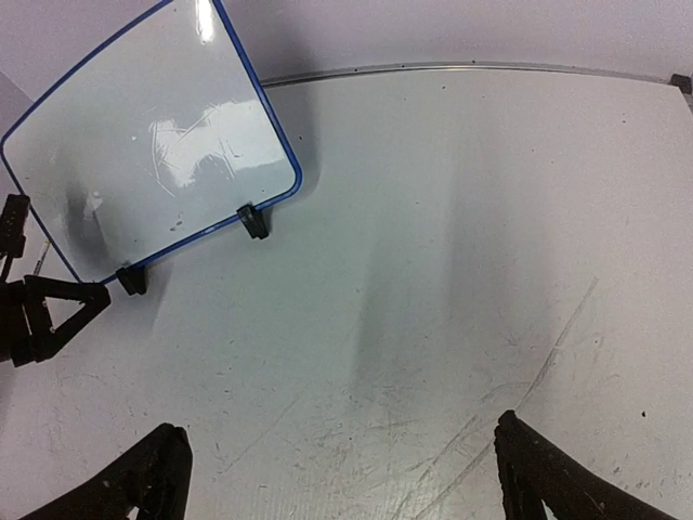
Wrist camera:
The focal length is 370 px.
Measured from the camera, the spot at pixel (x=79, y=221) is 33 cm away.
From the viewpoint of this photo, the spot at pixel (x=361, y=183) is 35 cm away.
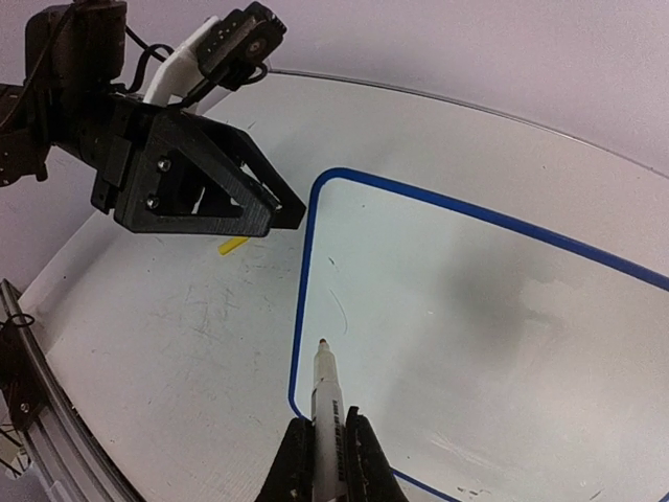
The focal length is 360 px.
Measured from the camera, the spot at pixel (x=511, y=363) is 17 cm away.
From the viewpoint of this photo, the spot at pixel (x=501, y=177) is 44 cm away.
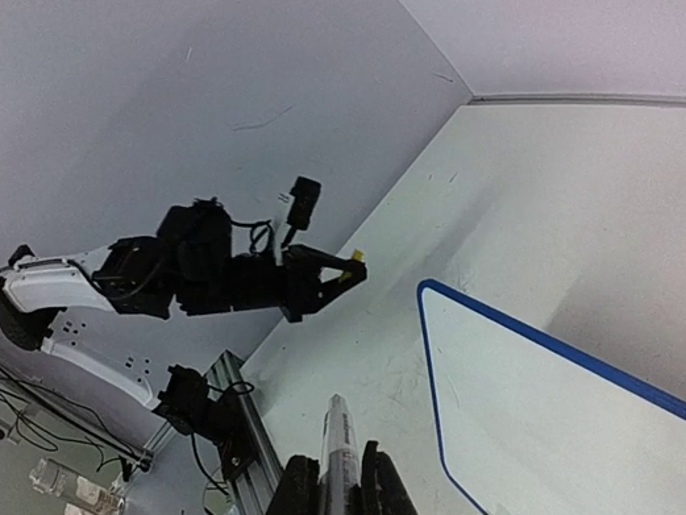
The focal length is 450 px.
Measured from the camera, the spot at pixel (x=407, y=453) is 47 cm away.
From the viewpoint of this photo, the spot at pixel (x=339, y=373) is 65 cm away.
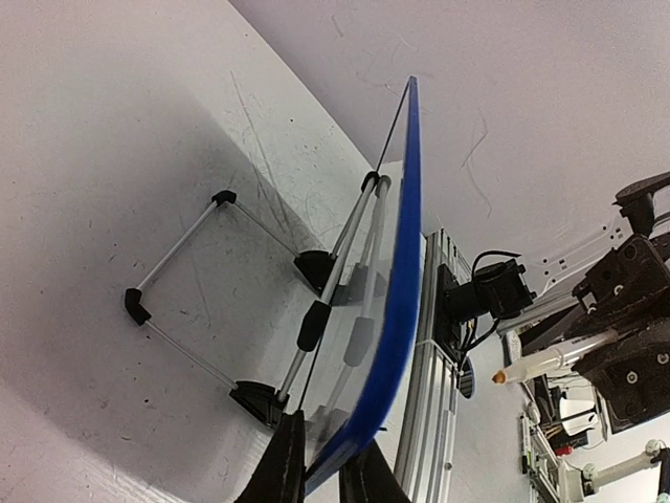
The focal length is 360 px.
Measured from the camera, the spot at pixel (x=218, y=469) is 20 cm away.
From the viewpoint of this photo, the spot at pixel (x=495, y=423) is 57 cm away.
